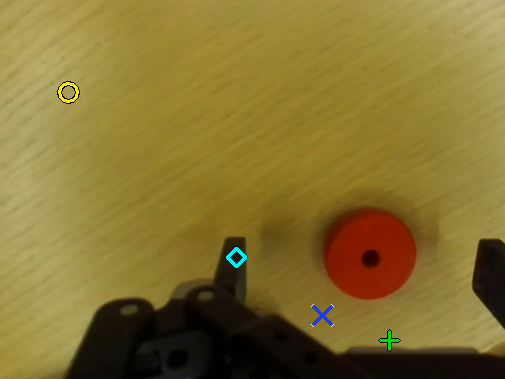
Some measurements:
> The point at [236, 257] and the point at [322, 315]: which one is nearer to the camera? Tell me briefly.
I'd say the point at [236, 257].
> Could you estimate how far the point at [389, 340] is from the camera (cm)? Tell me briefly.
I'd estimate 18.6 centimetres.
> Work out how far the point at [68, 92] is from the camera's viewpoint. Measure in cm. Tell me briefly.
Roughly 16.9 centimetres from the viewpoint.
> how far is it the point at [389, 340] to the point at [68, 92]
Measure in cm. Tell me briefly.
About 16.7 centimetres apart.
